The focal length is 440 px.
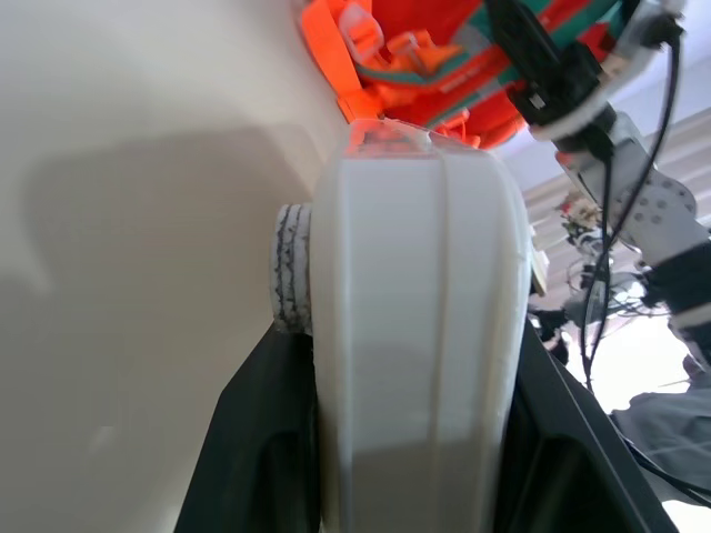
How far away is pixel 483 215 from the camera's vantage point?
0.059m

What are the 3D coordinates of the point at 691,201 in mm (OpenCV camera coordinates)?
(247, -49, 318)

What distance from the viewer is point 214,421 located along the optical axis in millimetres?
60

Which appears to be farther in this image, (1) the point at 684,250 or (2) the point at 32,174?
(1) the point at 684,250

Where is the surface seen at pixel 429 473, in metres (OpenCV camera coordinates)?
(0.010, 0.028, 0.060)

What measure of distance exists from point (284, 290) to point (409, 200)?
0.91 inches

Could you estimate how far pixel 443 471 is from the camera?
0.060m

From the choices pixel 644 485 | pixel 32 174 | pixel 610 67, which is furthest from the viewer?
pixel 610 67

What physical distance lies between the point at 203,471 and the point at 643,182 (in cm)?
35.6

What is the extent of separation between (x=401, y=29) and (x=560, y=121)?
162 mm

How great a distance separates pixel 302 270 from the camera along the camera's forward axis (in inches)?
2.59

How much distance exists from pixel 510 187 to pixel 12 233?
4.08 inches

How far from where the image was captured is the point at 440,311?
0.058 meters

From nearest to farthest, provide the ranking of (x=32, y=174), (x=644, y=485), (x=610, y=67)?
1. (x=644, y=485)
2. (x=32, y=174)
3. (x=610, y=67)

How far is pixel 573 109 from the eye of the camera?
0.278m

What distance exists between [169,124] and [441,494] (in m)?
0.142

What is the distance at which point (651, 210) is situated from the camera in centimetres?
32.7

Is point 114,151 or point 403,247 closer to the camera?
point 403,247

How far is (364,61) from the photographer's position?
0.363 metres

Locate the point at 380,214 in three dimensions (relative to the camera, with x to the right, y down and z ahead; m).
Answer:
(0.003, -0.007, 0.058)

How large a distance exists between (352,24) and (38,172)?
0.314m

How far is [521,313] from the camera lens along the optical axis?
0.193 ft

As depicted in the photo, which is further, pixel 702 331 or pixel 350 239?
pixel 702 331
